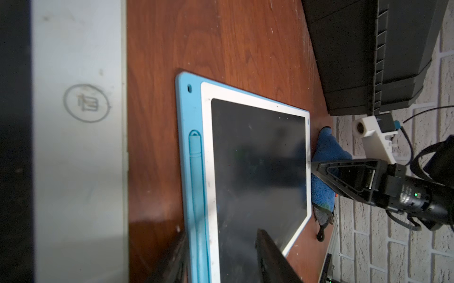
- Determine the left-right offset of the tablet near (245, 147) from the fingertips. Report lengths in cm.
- Right 1.9 cm.
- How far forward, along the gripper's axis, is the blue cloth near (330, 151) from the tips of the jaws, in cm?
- Approximately 21.6 cm.
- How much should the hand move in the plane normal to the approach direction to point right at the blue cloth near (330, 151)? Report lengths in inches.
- Right 8.4 in / down 2.6 in.
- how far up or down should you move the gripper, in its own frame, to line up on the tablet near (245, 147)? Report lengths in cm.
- Up 2.5 cm.
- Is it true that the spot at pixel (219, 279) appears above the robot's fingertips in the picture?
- No.
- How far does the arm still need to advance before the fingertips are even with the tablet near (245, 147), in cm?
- Approximately 5.9 cm.
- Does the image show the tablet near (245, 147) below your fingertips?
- No.
